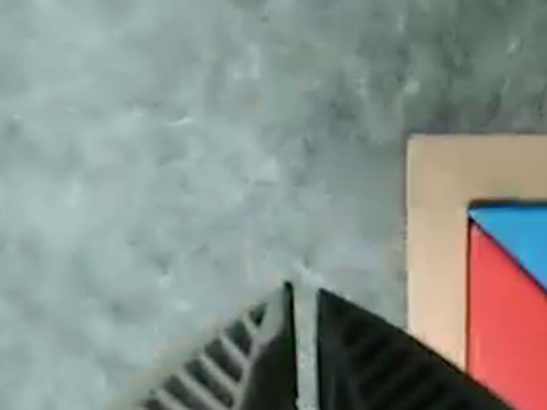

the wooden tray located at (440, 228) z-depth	14.5 centimeters
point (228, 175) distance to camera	15.9 centimeters
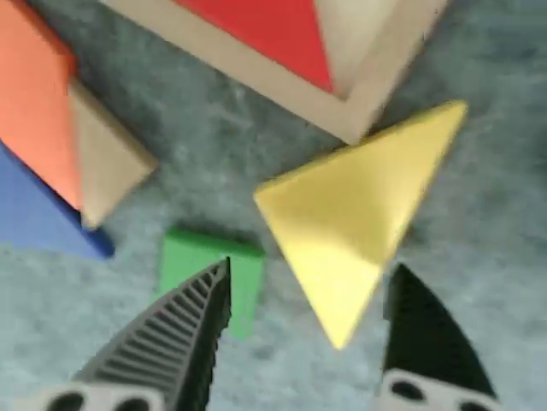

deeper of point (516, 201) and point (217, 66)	point (516, 201)
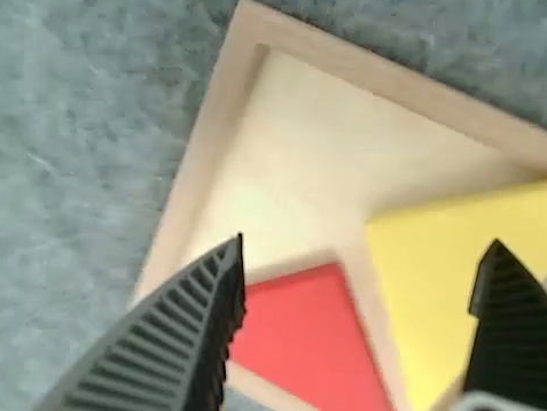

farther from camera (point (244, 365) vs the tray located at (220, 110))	point (244, 365)
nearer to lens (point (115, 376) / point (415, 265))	point (115, 376)
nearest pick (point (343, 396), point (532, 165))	point (532, 165)
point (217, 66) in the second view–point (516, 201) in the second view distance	10.8 centimeters
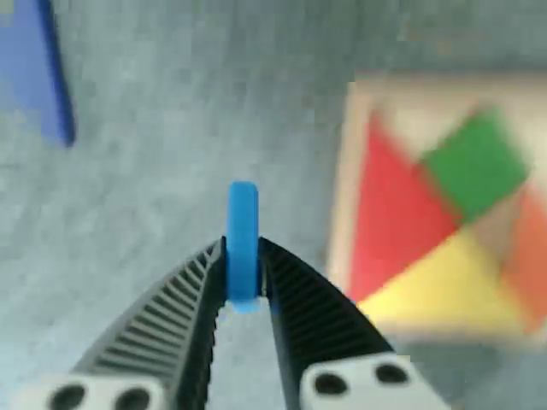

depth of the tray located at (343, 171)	18.2 centimeters
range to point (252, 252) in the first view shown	16.1 centimeters
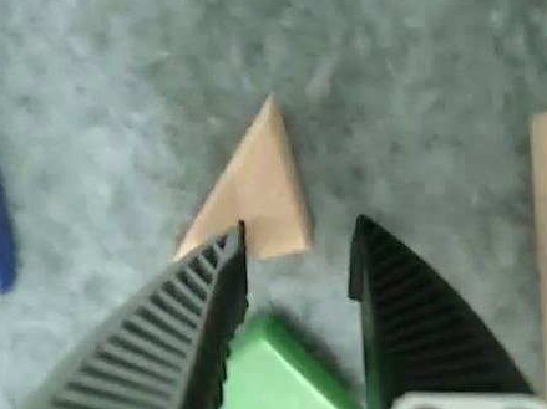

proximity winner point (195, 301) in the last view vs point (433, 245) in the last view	point (195, 301) in the last view
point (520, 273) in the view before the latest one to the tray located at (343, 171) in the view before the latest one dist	10.1 centimeters
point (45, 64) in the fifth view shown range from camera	12.2 centimeters
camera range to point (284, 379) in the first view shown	11.8 centimeters
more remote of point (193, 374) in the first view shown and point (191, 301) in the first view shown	point (191, 301) in the first view shown
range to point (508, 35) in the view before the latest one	16.1 centimeters
